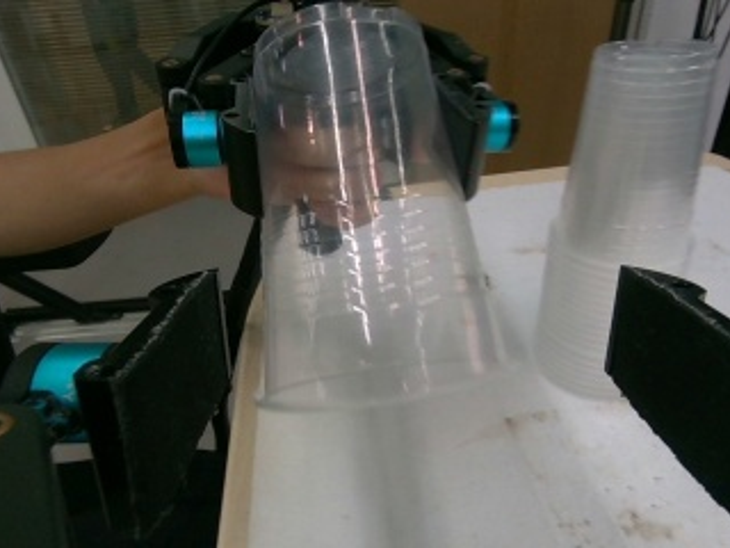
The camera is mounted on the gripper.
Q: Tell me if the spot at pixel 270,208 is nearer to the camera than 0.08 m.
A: Nope.
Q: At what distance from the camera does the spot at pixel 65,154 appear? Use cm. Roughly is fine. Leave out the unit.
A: 36
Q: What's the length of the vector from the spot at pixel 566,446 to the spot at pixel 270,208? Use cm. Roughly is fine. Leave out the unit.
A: 22
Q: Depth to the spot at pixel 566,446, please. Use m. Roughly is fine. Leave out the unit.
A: 0.25
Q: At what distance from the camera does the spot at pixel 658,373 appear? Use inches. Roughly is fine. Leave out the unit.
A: 3
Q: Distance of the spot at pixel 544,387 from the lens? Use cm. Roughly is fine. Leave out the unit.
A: 29
